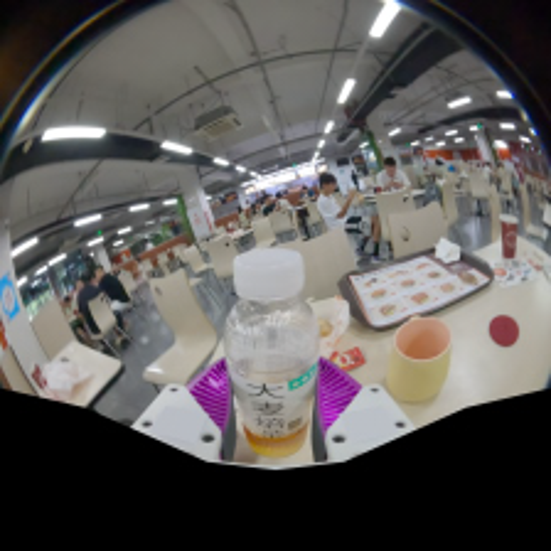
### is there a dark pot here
No

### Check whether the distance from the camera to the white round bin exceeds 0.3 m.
Can't see any white round bin

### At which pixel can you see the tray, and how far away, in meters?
(414, 291), 0.44 m

